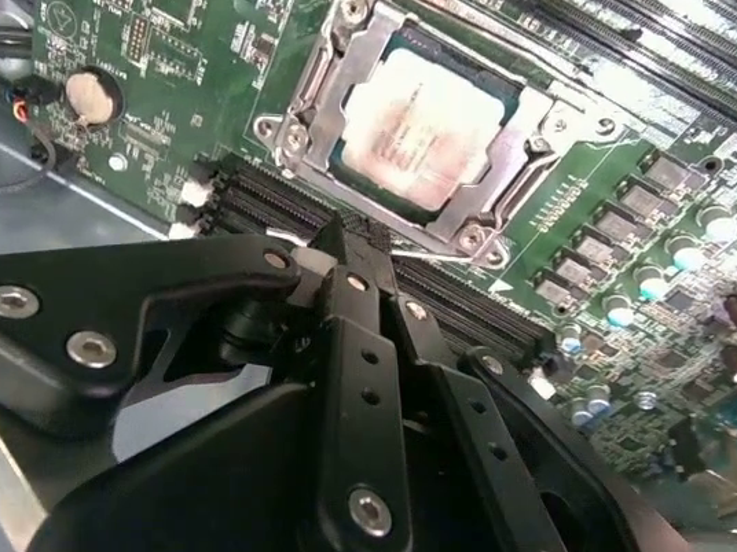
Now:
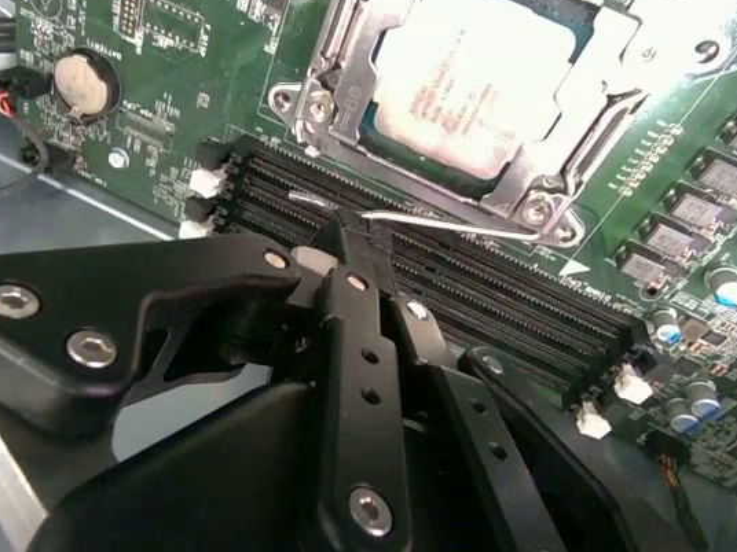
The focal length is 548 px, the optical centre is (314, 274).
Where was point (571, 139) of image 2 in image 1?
[500, 185]
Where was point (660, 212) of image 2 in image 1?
[569, 247]
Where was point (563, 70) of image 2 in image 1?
[494, 131]
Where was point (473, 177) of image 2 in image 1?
[420, 208]
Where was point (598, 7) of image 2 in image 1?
[523, 85]
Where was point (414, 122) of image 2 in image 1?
[374, 159]
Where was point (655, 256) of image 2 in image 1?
[563, 282]
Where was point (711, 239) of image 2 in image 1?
[607, 272]
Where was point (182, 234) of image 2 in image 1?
[172, 233]
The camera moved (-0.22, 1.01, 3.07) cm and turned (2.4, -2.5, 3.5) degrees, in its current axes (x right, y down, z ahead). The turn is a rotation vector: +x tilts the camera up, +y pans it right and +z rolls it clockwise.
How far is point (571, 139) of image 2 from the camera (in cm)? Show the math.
Same point in image 1: (500, 185)
Lens distortion: small
Without the rotation = (500, 185) rotated by (-2.4, 2.5, -3.5) degrees = (521, 195)
Disparity in y = 195 - 139 = 56 px
Pixels from centre = 195 - 274 = -79 px
Depth = (focal length * move down - pixels from centre * move ahead) / disparity = (548 * 1.01 - (-79) * 3.07) / 56 = (553.48 - (-242.53)) / 56 = 796.01 / 56 = 14.2 cm
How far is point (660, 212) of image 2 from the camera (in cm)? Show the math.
Same point in image 1: (569, 247)
Lens distortion: small
Without the rotation = (569, 247) rotated by (-2.4, 2.5, -3.5) degrees = (597, 253)
Disparity in x = 597 - 660 = -63 px
Pixels from centre = 597 - 314 = 283 px
Depth = (focal length * move right - pixels from centre * move ahead) / disparity = (548 * (-0.22) - 283 * 3.07) / (-63) = (-120.56 - 868.81) / (-63) = -989.37 / (-63) = 15.7 cm
